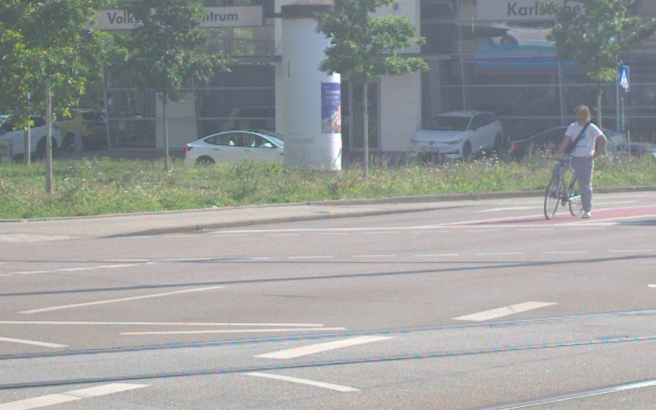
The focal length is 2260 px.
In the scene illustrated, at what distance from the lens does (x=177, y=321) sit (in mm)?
16030

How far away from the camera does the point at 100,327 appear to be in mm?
15579

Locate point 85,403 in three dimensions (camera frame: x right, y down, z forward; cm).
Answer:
(-124, 101, 1157)

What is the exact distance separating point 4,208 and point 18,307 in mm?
16856

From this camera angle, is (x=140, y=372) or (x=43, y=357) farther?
(x=43, y=357)

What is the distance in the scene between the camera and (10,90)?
188 feet

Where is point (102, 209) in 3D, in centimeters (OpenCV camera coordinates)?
(-341, 7, 3422)

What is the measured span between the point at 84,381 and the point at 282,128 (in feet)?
175

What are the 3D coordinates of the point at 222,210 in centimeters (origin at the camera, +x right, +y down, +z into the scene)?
(-161, 9, 3467)

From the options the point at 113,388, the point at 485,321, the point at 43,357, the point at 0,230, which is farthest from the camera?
the point at 0,230

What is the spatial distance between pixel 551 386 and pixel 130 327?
420 cm

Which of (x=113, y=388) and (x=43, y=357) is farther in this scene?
(x=43, y=357)

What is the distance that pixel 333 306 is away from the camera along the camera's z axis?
17.2m

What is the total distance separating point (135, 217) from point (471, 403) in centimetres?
2169

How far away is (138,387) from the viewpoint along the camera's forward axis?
488 inches

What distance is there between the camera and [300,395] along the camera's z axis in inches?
474

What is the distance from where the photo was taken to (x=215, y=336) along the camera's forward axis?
1515 cm

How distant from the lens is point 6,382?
12.6 meters

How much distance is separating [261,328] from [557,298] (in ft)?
10.1

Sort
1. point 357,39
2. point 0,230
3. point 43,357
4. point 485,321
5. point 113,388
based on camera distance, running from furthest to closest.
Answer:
point 357,39 > point 0,230 > point 485,321 > point 43,357 > point 113,388

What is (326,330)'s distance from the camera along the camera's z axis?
51.3 feet

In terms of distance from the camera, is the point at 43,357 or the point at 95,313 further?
the point at 95,313

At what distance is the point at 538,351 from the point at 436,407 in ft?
9.18
